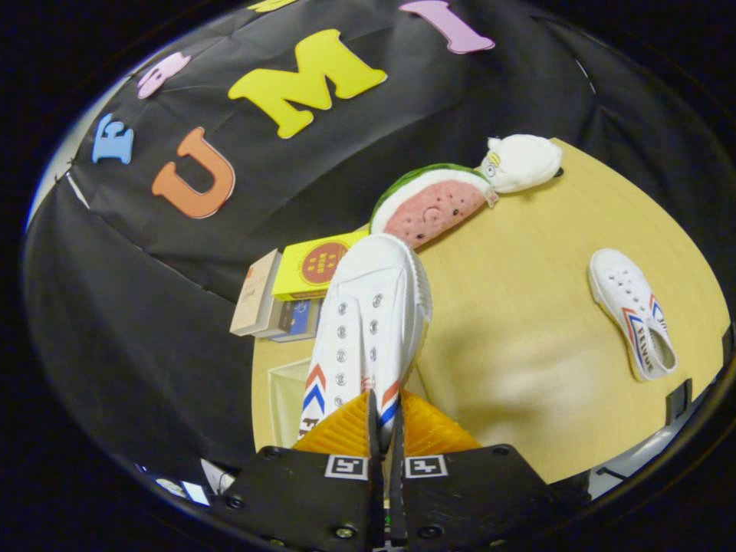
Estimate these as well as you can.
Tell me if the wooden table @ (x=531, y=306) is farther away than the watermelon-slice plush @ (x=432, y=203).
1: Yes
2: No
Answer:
2
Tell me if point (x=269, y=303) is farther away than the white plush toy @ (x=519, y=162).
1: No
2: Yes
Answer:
2
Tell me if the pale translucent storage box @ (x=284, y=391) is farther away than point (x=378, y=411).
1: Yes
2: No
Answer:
1
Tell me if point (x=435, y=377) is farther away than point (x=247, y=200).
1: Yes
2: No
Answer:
2
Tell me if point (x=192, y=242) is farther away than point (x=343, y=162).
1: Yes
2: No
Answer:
1
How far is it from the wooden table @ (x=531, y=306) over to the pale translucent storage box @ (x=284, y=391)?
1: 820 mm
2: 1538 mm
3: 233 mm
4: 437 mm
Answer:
4
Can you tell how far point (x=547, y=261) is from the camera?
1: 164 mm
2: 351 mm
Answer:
2
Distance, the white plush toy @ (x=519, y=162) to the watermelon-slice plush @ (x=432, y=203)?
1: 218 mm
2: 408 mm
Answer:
1
